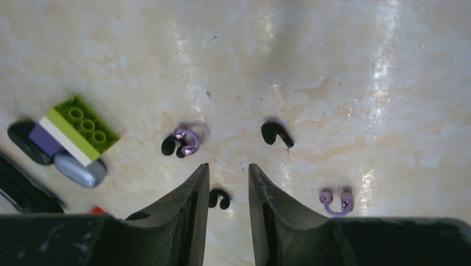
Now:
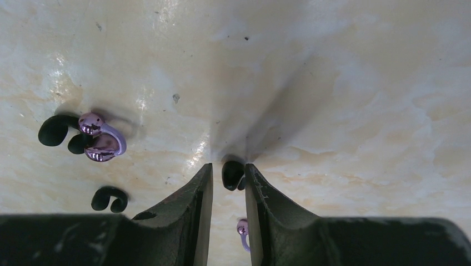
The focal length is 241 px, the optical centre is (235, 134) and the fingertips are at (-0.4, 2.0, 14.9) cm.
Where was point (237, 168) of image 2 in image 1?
[269, 126]
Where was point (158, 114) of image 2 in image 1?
[207, 110]
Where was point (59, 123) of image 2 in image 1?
[168, 140]
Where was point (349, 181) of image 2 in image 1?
[375, 98]
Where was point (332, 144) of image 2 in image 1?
[321, 69]
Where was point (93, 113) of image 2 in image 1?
[179, 126]
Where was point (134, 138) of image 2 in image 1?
[206, 136]
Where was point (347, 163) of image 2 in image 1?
[352, 81]
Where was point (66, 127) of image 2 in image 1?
[173, 142]
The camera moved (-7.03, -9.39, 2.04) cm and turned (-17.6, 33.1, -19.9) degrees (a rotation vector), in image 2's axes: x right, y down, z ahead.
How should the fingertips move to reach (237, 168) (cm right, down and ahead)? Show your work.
In image 1: (269, 126)
Lens distortion: small
Without the rotation = (269, 126) rotated by (17.6, -33.1, 19.9) degrees = (138, 31)
Parallax in y = 31 - 168 = -137 px
Pixels from centre = 31 - 134 = -103 px
Depth = (focal length · move down - pixels from centre · move ahead) / parallax = (241 · (-9.39) - (-103) · 2.04) / (-137) = (-2262.99 - (-210.12)) / (-137) = -2052.87 / (-137) = 15.0 cm
Right of the camera = (x - centre x) · depth / focal length = (237 - 235) · 15.0 / 241 = 0.1 cm
Down from the camera = (y - centre y) · depth / focal length = (168 - 134) · 15.0 / 241 = 2.1 cm
Offset = (right, down, depth) - fingertips = (0.1, 2.1, 15.0) - (-0.4, 2.0, 14.9) = (0.5, 0.1, 0.1) cm
Between the fingers? yes
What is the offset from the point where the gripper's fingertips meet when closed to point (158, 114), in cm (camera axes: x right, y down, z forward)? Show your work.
In image 1: (207, 110)
Lens distortion: small
Without the rotation = (207, 110) rotated by (17.6, -33.1, 19.9) degrees = (56, -33)
Parallax in y = -33 - 114 = -147 px
Pixels from centre = -33 - 134 = -167 px
Depth = (focal length · move down - pixels from centre · move ahead) / parallax = (241 · (-9.39) - (-167) · 2.04) / (-147) = (-2262.99 - (-340.68)) / (-147) = -1922.31 / (-147) = 13.1 cm
Right of the camera = (x - centre x) · depth / focal length = (158 - 235) · 13.1 / 241 = -4.2 cm
Down from the camera = (y - centre y) · depth / focal length = (114 - 134) · 13.1 / 241 = -1.1 cm
Offset = (right, down, depth) - fingertips = (-4.2, -1.1, 13.1) - (-0.4, 2.0, 14.9) = (-3.8, -3.1, -1.8) cm
Between the fingers? no
